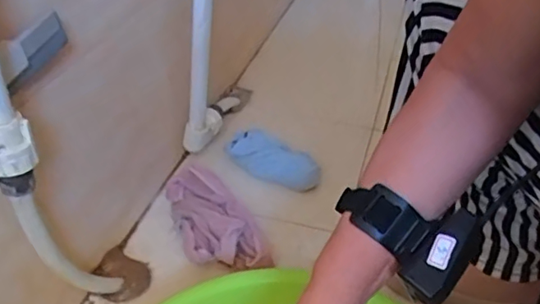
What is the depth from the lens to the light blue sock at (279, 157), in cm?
86.8
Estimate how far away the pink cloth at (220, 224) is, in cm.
76.6
